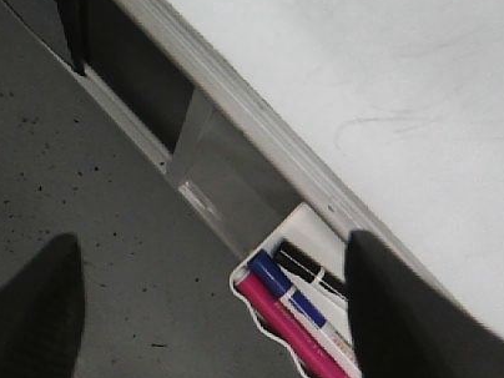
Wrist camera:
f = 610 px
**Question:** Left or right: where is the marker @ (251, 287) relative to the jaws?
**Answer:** Right.

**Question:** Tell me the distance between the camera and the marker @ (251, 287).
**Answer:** 411 mm.

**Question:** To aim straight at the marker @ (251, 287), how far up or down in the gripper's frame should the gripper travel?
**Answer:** 185 mm down.

